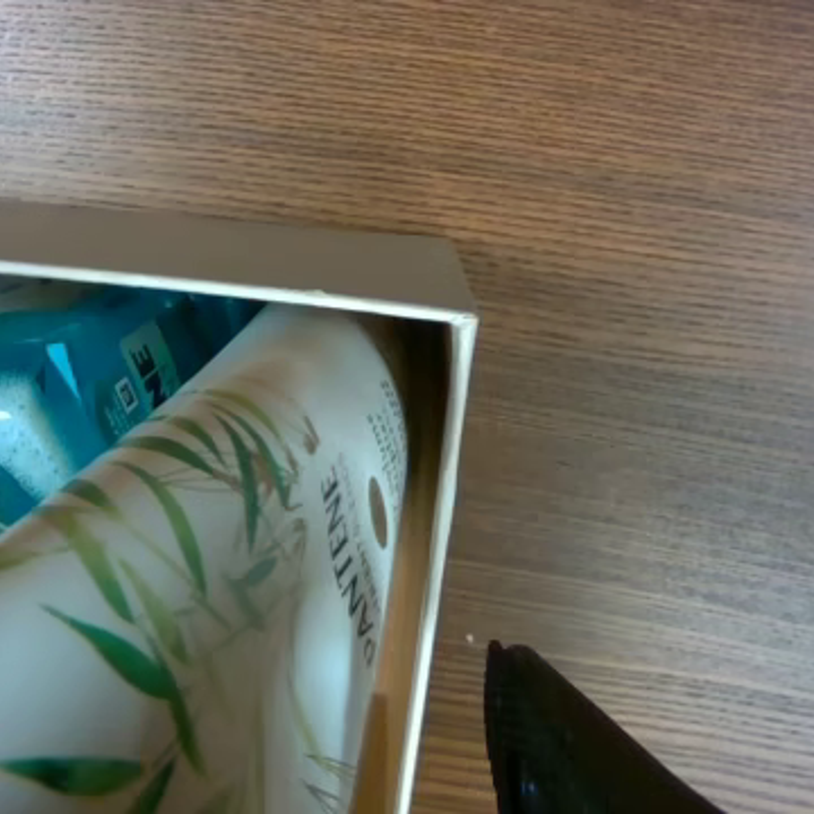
By how much should the gripper move forward to bring its tips level with the teal bottle, in centimetres? Digits only.
5.3
Is the teal bottle on the gripper's line, within 2.5 centimetres?
nope
